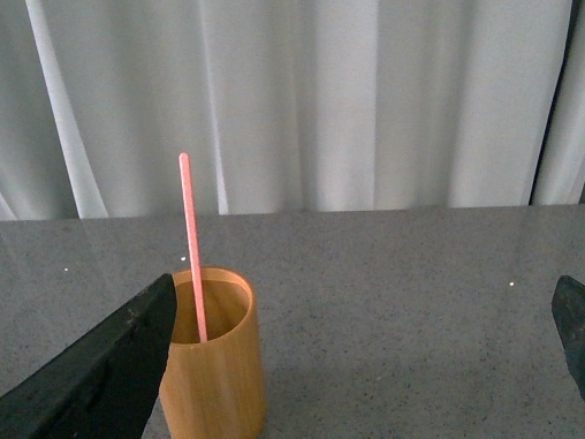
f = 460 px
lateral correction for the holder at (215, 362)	Left
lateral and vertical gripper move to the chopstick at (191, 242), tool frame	Left by 10.4 cm / down by 14.3 cm
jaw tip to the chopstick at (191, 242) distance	26.9 cm
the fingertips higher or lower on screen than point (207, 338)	Higher
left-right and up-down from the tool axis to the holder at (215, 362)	Left by 7.5 cm / down by 18.3 cm
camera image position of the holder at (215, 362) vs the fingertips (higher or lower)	Lower
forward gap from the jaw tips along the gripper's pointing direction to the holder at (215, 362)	12.6 cm
